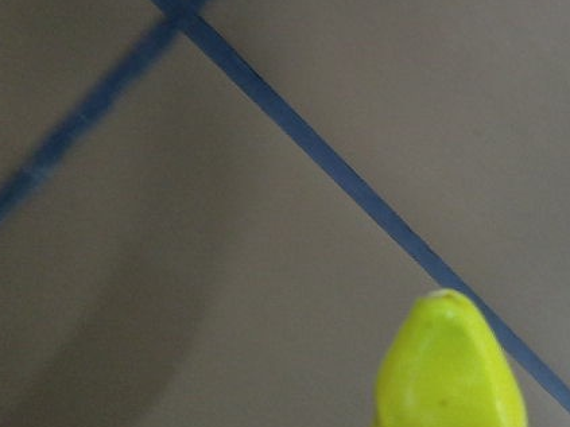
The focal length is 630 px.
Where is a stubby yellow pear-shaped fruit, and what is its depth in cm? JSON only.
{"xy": [450, 415], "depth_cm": 15.6}
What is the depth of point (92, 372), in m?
0.249
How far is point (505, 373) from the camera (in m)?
0.172
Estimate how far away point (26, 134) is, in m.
0.234
